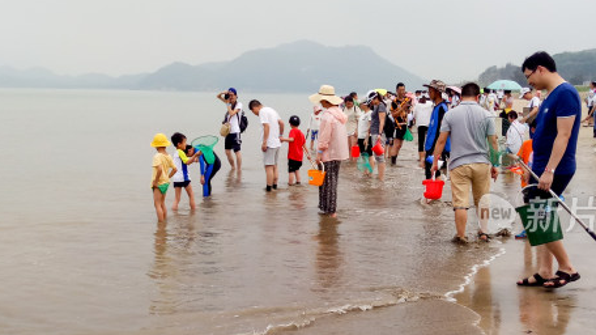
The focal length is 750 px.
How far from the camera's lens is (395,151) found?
66.8 ft

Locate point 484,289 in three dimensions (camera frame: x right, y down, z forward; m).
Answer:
(1.75, 1.16, 7.15)

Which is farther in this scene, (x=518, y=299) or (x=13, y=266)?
(x=13, y=266)

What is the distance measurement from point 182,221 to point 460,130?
15.5ft

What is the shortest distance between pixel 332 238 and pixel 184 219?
2942 mm

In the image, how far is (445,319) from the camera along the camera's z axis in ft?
20.3

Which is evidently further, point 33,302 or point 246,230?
point 246,230

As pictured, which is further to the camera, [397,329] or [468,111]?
[468,111]

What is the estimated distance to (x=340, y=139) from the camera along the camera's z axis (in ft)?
37.7

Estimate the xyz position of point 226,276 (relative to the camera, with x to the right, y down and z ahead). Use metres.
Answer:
(-0.76, 1.17, 7.92)

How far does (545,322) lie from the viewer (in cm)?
598

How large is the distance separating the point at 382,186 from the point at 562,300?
9.06 m

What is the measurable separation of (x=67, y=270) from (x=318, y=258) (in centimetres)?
289

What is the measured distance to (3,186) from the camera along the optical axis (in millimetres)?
16582

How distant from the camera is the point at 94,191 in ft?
51.3

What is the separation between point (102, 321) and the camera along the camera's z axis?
20.9 feet

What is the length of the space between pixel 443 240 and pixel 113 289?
4.34 metres

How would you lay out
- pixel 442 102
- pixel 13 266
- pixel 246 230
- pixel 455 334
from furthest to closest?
pixel 442 102 > pixel 246 230 > pixel 13 266 > pixel 455 334

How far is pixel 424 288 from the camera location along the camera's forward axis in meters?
7.24

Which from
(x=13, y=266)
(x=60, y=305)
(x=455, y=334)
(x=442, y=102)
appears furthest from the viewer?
(x=442, y=102)

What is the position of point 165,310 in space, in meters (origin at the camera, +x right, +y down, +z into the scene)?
(-1.21, 1.30, 6.68)

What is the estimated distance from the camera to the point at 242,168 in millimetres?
20574

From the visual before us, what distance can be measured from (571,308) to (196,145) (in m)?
8.41
